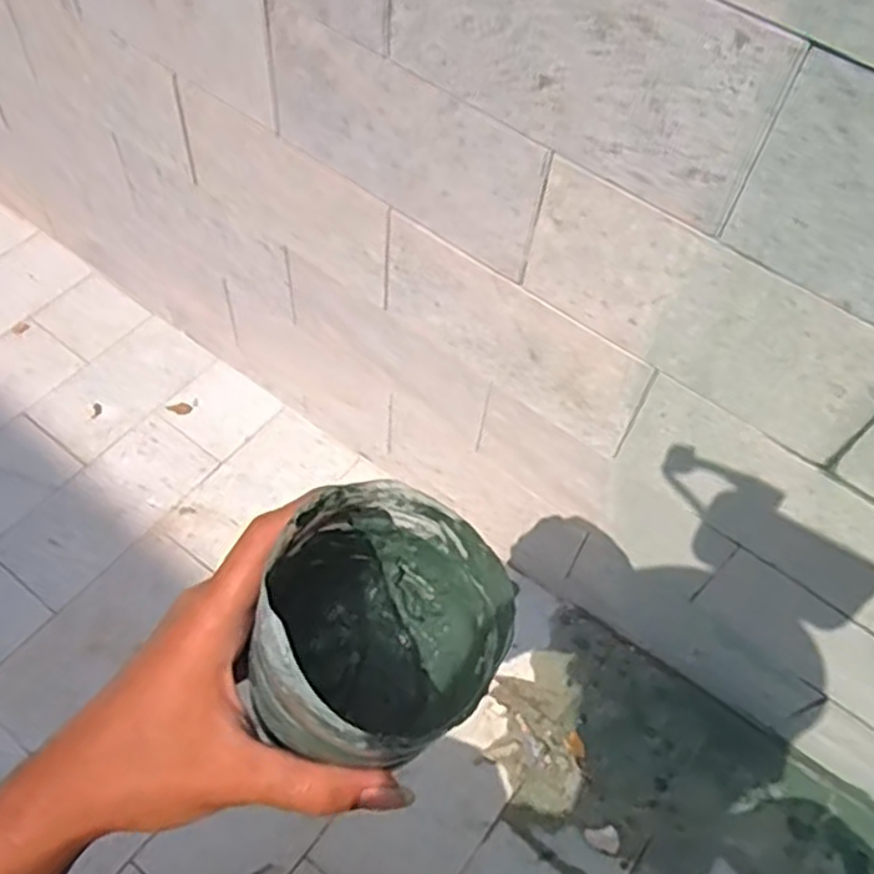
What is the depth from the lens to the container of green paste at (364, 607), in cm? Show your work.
Opposite edges: (381, 480), (381, 769)
True size across the view ≈ 10.6 cm
Size in the image = 769 − 480 = 289 px
Focal length ≈ 820 px
Depth = focal length × true size ÷ size in the image = 820 × 10.6 ÷ 289 = 30.1 cm
